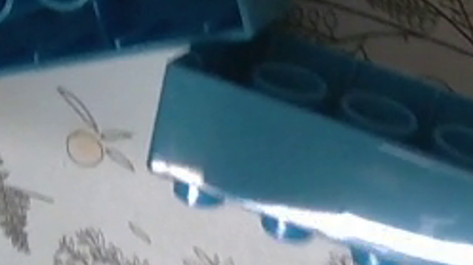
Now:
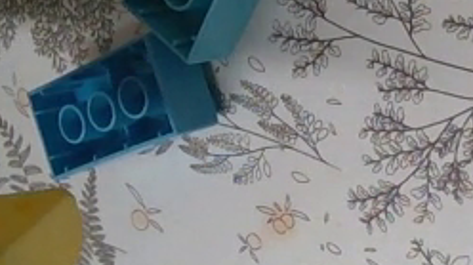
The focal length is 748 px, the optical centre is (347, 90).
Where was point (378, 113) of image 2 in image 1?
out of view
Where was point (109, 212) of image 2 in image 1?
[19, 136]
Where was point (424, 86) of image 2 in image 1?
out of view
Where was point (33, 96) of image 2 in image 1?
out of view
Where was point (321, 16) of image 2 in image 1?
out of view
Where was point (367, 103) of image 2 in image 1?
out of view
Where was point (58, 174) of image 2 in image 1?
out of view
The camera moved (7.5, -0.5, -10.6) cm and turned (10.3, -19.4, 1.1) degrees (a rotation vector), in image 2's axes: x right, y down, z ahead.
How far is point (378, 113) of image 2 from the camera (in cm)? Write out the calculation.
Same point in image 1: out of view, so can't triangulate
Estimated depth ≈ 21.0 cm
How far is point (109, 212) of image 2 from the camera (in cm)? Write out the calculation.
Same point in image 1: (19, 136)
Lens distortion: small
Without the rotation = (19, 136) rotated by (-10.3, 19.4, -1.1) degrees = (289, 269)
Parallax in x = 289 − 109 = 180 px
Pixels from centre = 289 − 347 = -58 px
Depth = (focal length × move right − pixels from centre × move ahead) ÷ parallax = (748 × 7.5 − (-58) × (-10.6)) ÷ 180 = (5610 − 614.8) ÷ 180 = 4995.2 ÷ 180 = 27.8 cm
